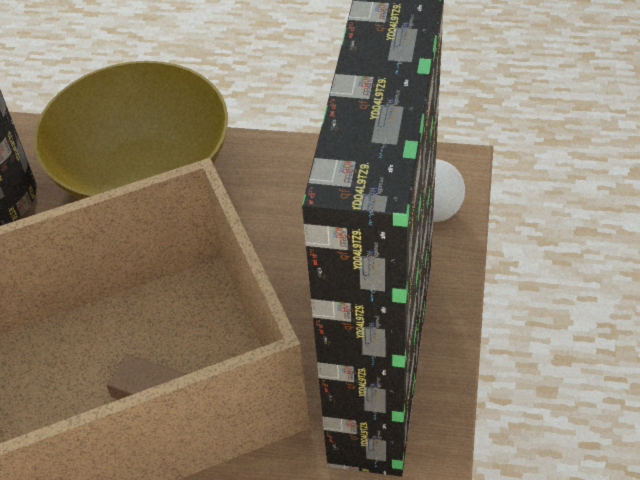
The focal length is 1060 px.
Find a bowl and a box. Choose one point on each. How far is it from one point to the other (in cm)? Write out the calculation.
Bowl: at (129, 126), depth ≈ 105.3 cm
Box: at (374, 228), depth ≈ 58.3 cm
Gap across the image ≈ 24.5 cm
Depth gap = 105.3 − 58.3 = 47.0 cm
Straight-line distance = √(gap across the image² + depth gap²) = √(24.5² + 47.0²) = 53.0 cm
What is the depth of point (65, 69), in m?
2.453
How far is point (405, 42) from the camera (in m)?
0.659
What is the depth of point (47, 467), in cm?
73.3
